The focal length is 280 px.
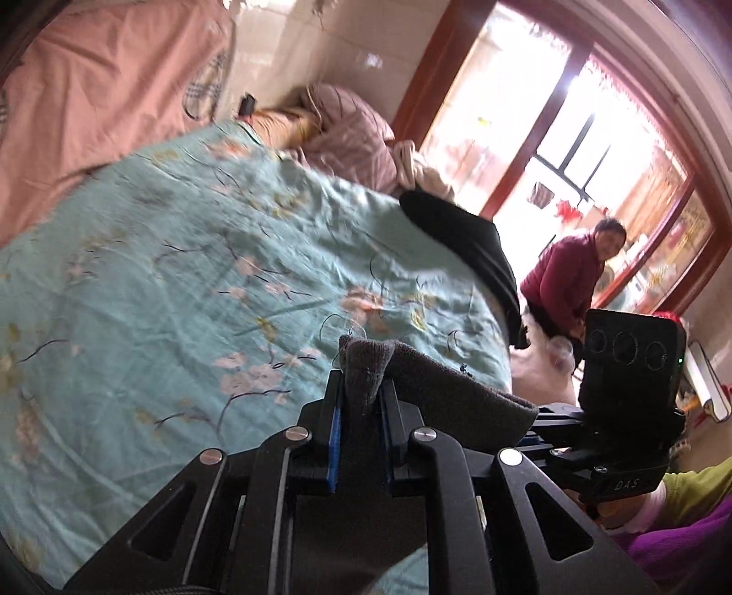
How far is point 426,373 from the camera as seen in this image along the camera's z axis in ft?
0.37

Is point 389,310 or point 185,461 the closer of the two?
point 185,461

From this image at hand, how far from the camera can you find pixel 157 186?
12.44 inches

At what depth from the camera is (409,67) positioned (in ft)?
3.80

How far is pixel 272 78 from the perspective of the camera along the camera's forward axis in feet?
2.73

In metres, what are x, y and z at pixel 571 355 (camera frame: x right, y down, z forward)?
(0.959, 0.218, 1.005)

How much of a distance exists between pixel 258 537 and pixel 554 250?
1581mm

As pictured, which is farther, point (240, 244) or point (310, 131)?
point (310, 131)

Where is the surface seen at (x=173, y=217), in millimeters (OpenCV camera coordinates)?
(-244, -118, 295)

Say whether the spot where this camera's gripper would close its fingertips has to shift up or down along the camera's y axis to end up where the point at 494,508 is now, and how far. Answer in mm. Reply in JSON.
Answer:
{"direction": "down", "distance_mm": 18}

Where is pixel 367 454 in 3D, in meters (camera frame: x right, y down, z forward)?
(0.003, 0.059, 0.104)

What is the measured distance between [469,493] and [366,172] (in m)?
1.22

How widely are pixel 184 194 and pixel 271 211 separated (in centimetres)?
13.9

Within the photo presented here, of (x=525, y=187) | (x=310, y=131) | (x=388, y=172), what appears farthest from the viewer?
(x=525, y=187)

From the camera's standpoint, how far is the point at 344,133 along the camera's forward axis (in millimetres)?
1019

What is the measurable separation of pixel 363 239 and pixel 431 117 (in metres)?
1.54

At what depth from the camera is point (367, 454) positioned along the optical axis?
0.10 meters

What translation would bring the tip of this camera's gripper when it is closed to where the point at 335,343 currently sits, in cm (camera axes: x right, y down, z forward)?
(-2.4, 0.1, 14.8)

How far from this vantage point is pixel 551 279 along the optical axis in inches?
48.35

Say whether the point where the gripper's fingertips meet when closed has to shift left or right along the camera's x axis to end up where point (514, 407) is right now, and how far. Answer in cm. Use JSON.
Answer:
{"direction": "right", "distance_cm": 7.3}

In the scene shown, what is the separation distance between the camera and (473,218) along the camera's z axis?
17.40 inches

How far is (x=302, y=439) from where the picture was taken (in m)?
0.07

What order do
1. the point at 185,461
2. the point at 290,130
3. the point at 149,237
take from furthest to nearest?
the point at 290,130
the point at 149,237
the point at 185,461

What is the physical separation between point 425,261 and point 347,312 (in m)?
0.17

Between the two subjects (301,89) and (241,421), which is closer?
(241,421)

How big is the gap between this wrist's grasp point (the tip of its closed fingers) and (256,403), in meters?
0.13
